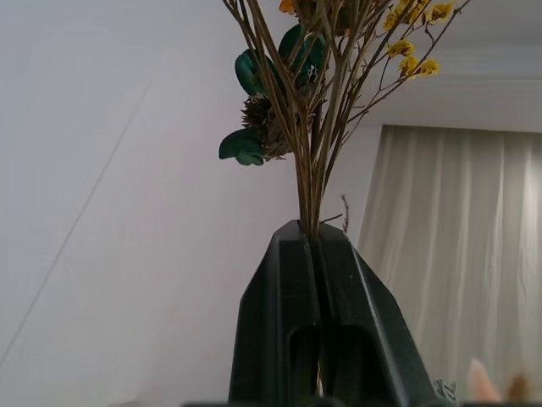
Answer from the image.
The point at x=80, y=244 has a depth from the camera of 23 inches.
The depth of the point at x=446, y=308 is 47 inches.
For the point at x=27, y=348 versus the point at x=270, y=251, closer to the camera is the point at x=270, y=251.
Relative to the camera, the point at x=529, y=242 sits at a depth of 46 inches.
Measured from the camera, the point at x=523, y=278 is 45 inches away.
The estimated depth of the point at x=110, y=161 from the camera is 24 inches.
